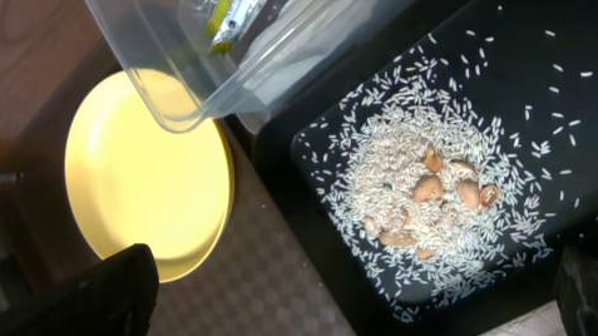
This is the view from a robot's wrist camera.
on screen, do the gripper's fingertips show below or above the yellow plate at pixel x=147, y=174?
below
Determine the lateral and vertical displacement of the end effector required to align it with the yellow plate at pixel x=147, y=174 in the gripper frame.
0.188 m to the left, 0.116 m down
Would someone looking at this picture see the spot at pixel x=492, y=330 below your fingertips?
yes
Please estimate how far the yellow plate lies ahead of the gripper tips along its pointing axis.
0.247 m
